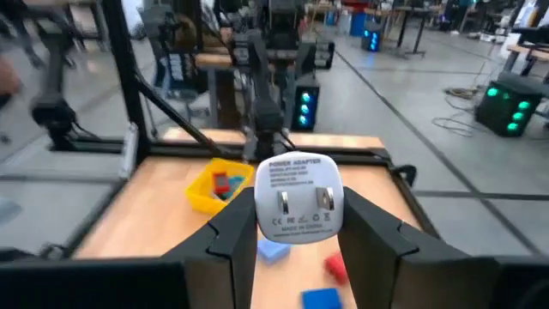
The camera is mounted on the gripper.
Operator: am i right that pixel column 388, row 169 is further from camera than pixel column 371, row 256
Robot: yes
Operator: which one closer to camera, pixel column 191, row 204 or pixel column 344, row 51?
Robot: pixel column 191, row 204
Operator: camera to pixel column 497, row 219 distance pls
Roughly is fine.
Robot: 1.9 m
